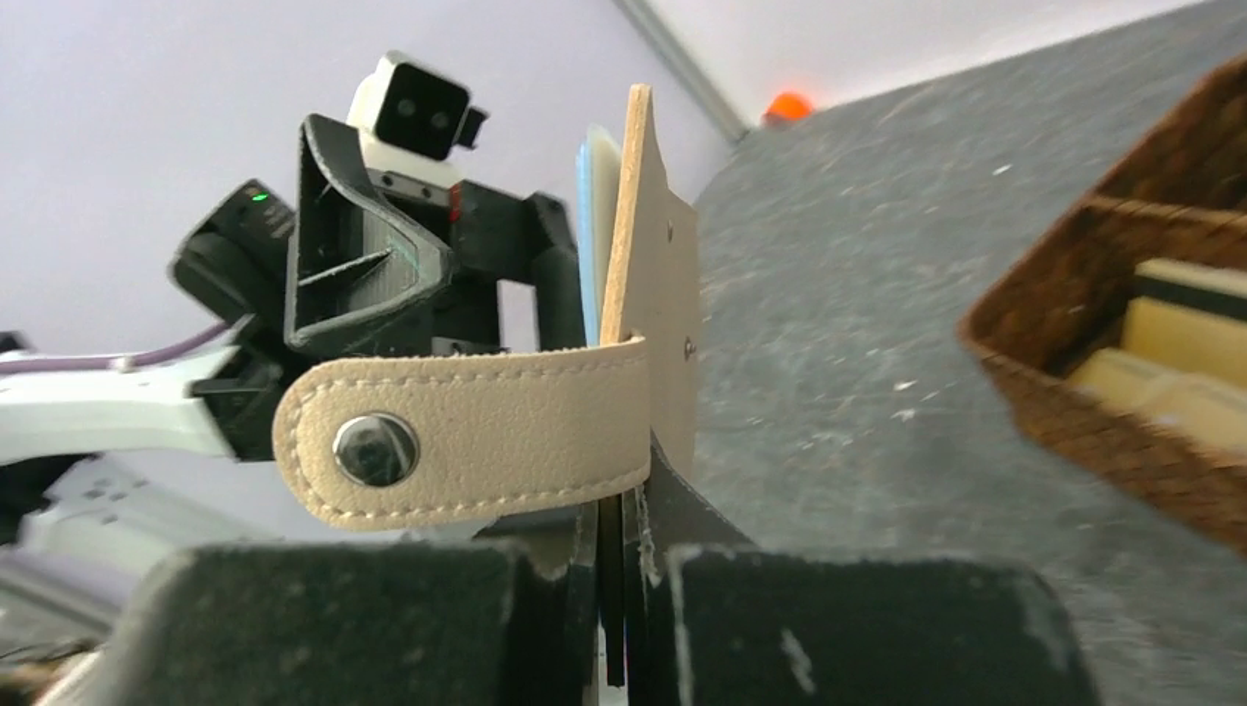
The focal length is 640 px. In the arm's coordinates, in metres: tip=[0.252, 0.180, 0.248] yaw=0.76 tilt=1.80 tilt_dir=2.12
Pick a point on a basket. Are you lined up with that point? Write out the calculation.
Basket: pixel (1119, 231)
Where the gripper would land, going straight down: below the picture
Offset right in the picture ≈ 0.166 m
Offset up in the picture ≈ 0.166 m
Picture right, in the arm's axes = (cos(yaw), sin(yaw)) = (cos(0.76), sin(0.76)) = (0.725, 0.689)
Picture up, in the arm's axes = (-sin(yaw), cos(yaw)) = (-0.689, 0.725)
Move = offset right · picture right + offset up · picture up = 0.166 · (0.725, 0.689) + 0.166 · (-0.689, 0.725) = (0.006, 0.235) m
Goal = tip + move = (0.252, 0.180) + (0.006, 0.235) = (0.258, 0.415) m
Distance to move = √(0.006² + 0.235²) = 0.235 m
Lined up (within 0.02 m)? 0.235 ≥ 0.02, so no
